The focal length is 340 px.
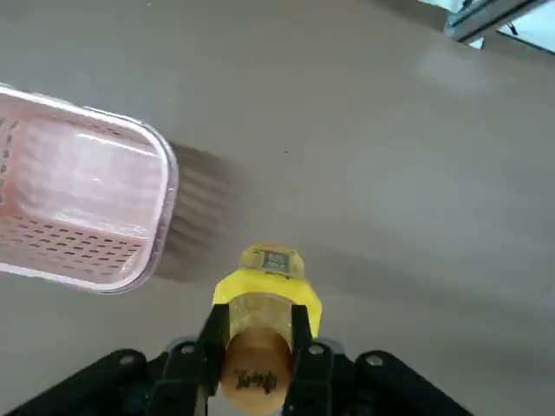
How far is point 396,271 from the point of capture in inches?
23.79

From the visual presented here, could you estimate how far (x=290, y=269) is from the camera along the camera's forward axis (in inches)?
8.23

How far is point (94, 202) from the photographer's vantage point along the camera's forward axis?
0.526 meters

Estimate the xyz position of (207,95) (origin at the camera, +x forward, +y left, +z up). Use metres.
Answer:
(0.532, 0.113, 0.186)

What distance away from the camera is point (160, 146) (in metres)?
0.363

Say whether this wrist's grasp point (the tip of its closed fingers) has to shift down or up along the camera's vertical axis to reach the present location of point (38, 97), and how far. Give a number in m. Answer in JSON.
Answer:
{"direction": "up", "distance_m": 0.173}

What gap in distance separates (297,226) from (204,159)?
191mm

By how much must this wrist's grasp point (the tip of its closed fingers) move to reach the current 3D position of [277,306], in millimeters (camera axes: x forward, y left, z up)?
(8, -8, 5)

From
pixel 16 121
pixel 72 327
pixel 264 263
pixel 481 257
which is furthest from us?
pixel 481 257

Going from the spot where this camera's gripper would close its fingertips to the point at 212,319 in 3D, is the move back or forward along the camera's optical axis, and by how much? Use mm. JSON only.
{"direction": "back", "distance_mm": 23}

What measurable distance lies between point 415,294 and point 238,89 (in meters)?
0.474

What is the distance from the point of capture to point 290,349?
13.6cm

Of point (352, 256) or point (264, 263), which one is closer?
point (264, 263)

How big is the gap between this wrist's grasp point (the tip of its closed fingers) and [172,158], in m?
0.262

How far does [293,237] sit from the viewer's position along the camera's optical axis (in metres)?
0.575

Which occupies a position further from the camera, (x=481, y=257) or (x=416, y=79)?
(x=481, y=257)

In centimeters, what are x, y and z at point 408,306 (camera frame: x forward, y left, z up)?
(61.5, -23.9, -17.2)

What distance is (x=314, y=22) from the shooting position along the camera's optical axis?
536 millimetres

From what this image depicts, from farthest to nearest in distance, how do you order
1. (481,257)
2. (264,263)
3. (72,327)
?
(481,257), (72,327), (264,263)

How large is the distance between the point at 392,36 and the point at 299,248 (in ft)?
1.262

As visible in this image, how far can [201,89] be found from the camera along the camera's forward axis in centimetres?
53.0

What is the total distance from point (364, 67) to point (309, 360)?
55.1 centimetres

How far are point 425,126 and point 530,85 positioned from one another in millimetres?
206

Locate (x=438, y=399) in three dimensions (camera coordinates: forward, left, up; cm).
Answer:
(8.5, -4.1, -4.8)

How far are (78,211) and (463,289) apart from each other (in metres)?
0.683

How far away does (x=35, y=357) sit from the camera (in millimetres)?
551

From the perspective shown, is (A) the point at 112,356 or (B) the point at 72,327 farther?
(B) the point at 72,327
